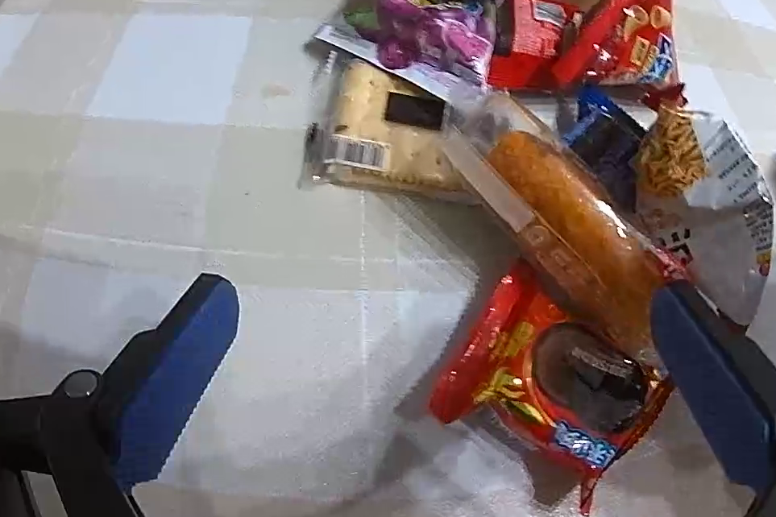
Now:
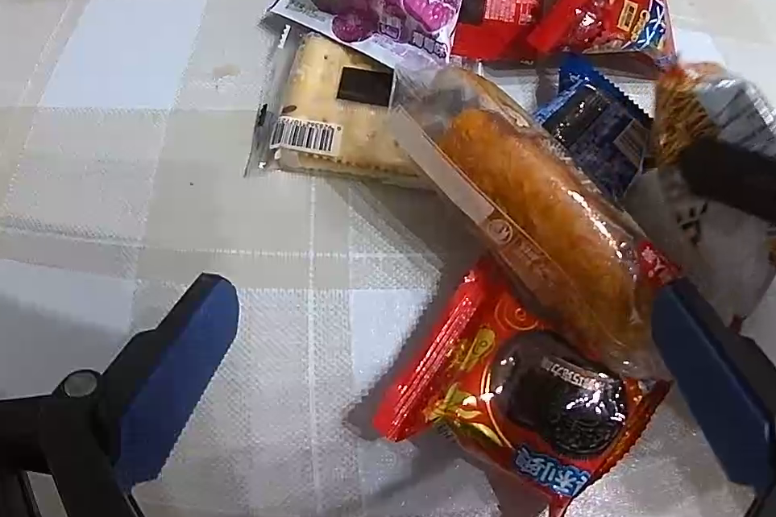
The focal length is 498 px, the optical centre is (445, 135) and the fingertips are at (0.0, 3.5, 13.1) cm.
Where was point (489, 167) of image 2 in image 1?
[530, 181]
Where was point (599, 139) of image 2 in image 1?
[616, 160]
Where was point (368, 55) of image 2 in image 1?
[411, 81]
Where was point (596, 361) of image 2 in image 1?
[620, 350]
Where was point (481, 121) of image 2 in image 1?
[523, 141]
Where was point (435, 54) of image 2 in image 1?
[473, 83]
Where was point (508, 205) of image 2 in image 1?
[546, 214]
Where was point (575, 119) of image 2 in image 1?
[596, 142]
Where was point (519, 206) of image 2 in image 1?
[556, 215]
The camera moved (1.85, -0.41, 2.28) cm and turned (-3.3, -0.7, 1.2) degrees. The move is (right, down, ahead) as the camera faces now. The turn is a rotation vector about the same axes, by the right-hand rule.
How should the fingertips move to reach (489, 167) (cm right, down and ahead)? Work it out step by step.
In image 1: (530, 181)
Lens distortion: small
Without the rotation = (530, 181) rotated by (3.3, 0.7, -1.2) degrees = (537, 150)
Disparity in x = 537 - 489 = 48 px
Pixels from centre = 537 - 445 = 92 px
Depth = (focal length × move right - pixels from centre × move ahead) / disparity = (498 × 1.85 - 92 × 2.28) / 48 = (921.3 - 209.76) / 48 = 711.54 / 48 = 14.8 cm
Right of the camera = (x - centre x) × depth / focal length = (489 - 445) × 14.8 / 498 = 1.3 cm
Down from the camera = (y - centre y) × depth / focal length = (167 - 135) × 14.8 / 498 = 1.0 cm
Offset = (right, down, depth) - fingertips = (1.3, 1.0, 14.8) - (0.0, 3.5, 13.1) = (1.3, -2.5, 1.7) cm
Between the fingers? no
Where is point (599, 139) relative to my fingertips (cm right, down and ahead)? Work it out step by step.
In image 1: (616, 160)
Lens distortion: too large to triangulate
Depth by eye ≈ 18.7 cm
Right of the camera ≈ 6.0 cm
Down from the camera ≈ 0.2 cm
Offset = (right, down, depth) - fingertips = (6.0, 0.2, 18.7) - (0.0, 3.5, 13.1) = (6.0, -3.3, 5.6) cm
Between the fingers? no
